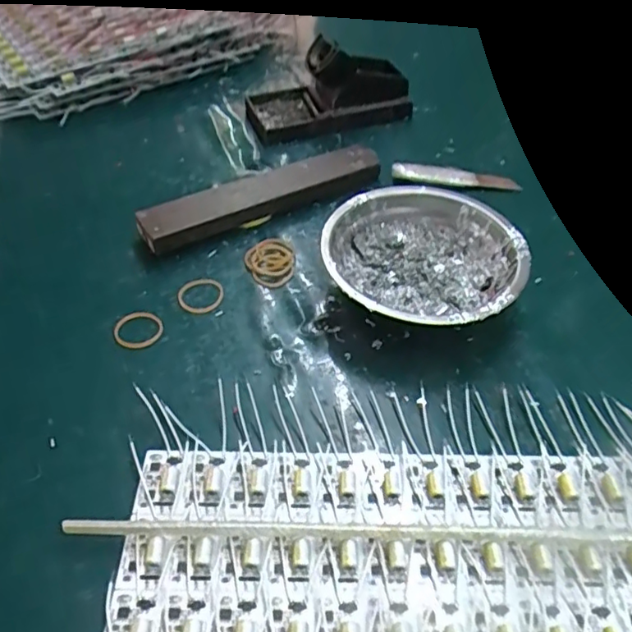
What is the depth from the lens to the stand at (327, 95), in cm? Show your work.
Edge pixels: (245, 109), (407, 78)
Physical size across the view ≈ 15.4 cm
Apparent size = √((407 − 245)² + (109 − 78)²) = 165 px
Focal length ≈ 560 px
Depth = focal length × physical size / apparent size = 560 × 15.4 / 165 = 52.3 cm
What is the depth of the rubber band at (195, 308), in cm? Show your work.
Edge pixels: (177, 296), (223, 296)
Physical size across the view ≈ 3.1 cm
Apparent size = 223 − 177 = 46 px
Depth = focal length × physical size / apparent size = 560 × 3.1 / 46 = 37.7 cm
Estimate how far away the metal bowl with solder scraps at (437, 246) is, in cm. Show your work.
Edge pixels: (321, 238), (529, 273)
Physical size across the view ≈ 14.0 cm
Apparent size = √((529 − 321)² + (273 − 238)²) = 211 px
Depth = focal length × physical size / apparent size = 560 × 14.0 / 211 = 37.2 cm
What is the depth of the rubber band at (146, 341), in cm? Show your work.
Edge pixels: (112, 330), (164, 330)
Physical size across the view ≈ 3.2 cm
Apparent size = 164 − 112 = 52 px
Depth = focal length × physical size / apparent size = 560 × 3.2 / 52 = 34.5 cm
